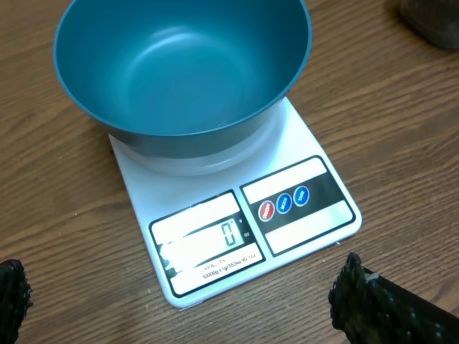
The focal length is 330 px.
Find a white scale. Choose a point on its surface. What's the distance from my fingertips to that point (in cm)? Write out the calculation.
Where the fingertips would meet: pixel (184, 279), depth ≈ 9.5 cm
White scale: pixel (242, 208), depth ≈ 23.7 cm
Forward = object depth - fingertip depth = 23.7 - 9.5 = 14.2 cm
Right of the fingertips ≈ 4.1 cm
Down from the fingertips ≈ -0.2 cm
Straight-line distance = sqrt(forward^2 + right^2 + down^2) = sqrt(14.2^2 + 4.1^2 + (-0.2)^2) = 14.8 cm
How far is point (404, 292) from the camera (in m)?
0.074
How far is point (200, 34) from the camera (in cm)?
28.7
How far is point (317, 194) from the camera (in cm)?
23.8
